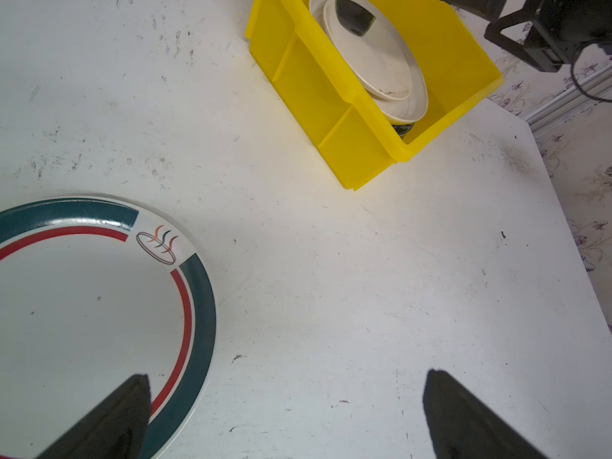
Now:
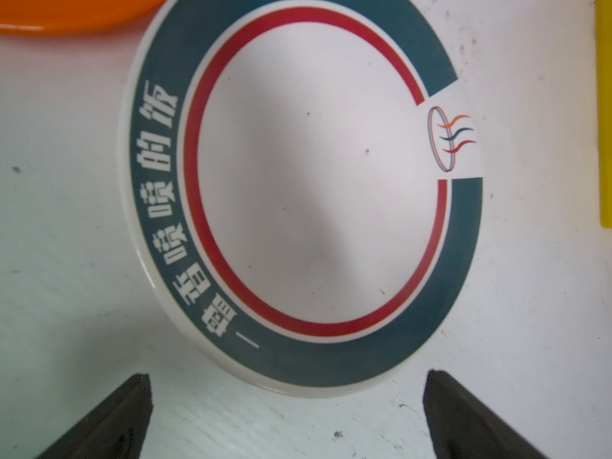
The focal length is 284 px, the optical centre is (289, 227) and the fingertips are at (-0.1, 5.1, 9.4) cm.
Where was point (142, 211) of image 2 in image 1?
out of view
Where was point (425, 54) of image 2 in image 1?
[107, 212]
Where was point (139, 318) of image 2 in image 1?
out of view
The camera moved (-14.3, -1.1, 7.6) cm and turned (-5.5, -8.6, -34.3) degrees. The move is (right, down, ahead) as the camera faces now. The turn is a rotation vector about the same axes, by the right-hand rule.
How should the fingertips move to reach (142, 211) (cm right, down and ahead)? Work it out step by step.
Match in image 1: out of view, so can't triangulate
Depth ≈ 9.2 cm
Right of the camera = (x − centre x) × depth ÷ focal length = (142 − 289) × 9.2 ÷ 284 = -4.8 cm
Down from the camera = (y − centre y) × depth ÷ focal length = (211 − 227) × 9.2 ÷ 284 = -0.5 cm
From the fingertips = (right, down, depth) − fingertips = (-4.8, -0.5, 9.2) − (-0.1, 5.1, 9.4) = (-4.7, -5.6, -0.2) cm
Between the fingers? no
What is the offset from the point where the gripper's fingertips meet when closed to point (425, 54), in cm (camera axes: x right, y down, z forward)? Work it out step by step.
Match in image 1: (107, 212)
Lens distortion: small
With the camera's turn undone = (107, 212) rotated by (5.5, 8.6, 34.3) degrees = (201, 104)
Parallax in x = 201 − 425 = -224 px
Pixels from centre = 201 − 289 = -88 px
Depth = (focal length × move right − pixels from centre × move ahead) ÷ parallax = (284 × (-14.3) − (-88) × 7.6) ÷ (-224) = (-4061.2 − (-668.8)) ÷ (-224) = -3392.4 ÷ (-224) = 15.1 cm
Right of the camera ≈ 7.3 cm
Down from the camera ≈ -8.6 cm
From the fingertips = (right, down, depth) − fingertips = (7.3, -8.6, 15.1) − (-0.1, 5.1, 9.4) = (7.4, -13.7, 5.7) cm
Between the fingers? no
